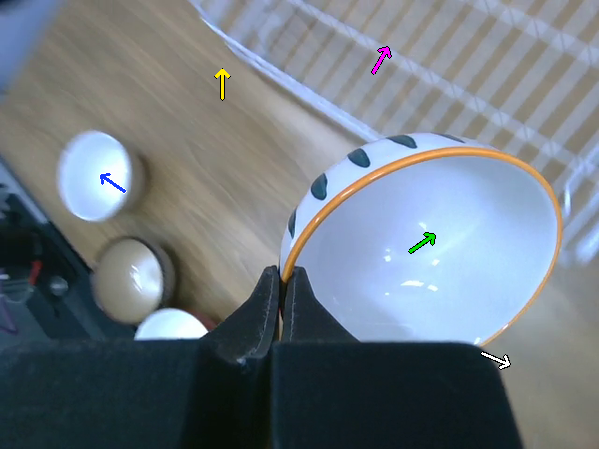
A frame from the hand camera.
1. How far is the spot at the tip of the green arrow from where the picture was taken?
About 177 mm.
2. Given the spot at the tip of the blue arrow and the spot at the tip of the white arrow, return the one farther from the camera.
The spot at the tip of the blue arrow.
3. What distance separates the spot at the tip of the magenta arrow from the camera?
About 432 mm.
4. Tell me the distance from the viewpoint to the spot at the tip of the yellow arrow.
About 500 mm.
